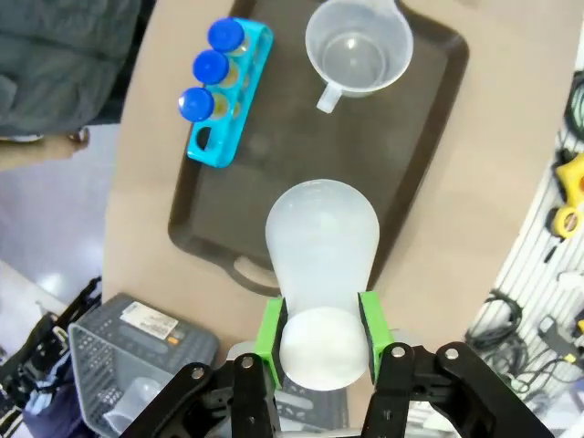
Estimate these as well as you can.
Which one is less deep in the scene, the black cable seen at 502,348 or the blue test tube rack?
The blue test tube rack.
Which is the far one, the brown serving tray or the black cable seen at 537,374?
The black cable.
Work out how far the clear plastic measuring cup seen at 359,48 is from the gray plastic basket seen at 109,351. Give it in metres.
Roughly 0.660 metres.
